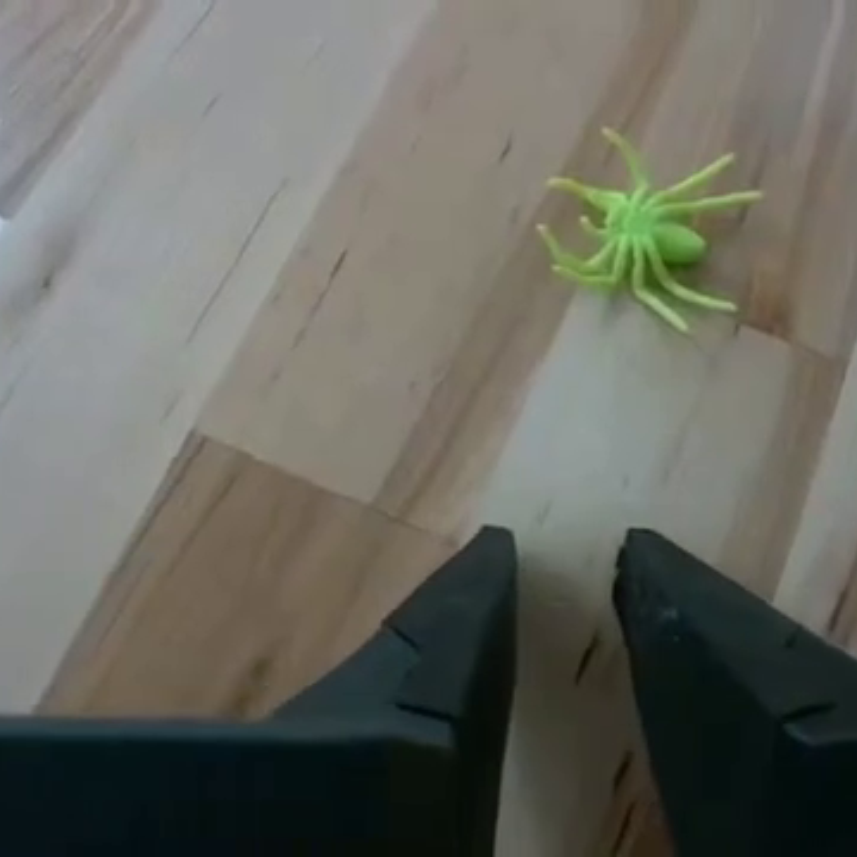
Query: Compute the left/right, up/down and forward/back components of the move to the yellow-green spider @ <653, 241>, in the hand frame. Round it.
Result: 1 centimeter to the right, 4 centimeters up, 3 centimeters forward.
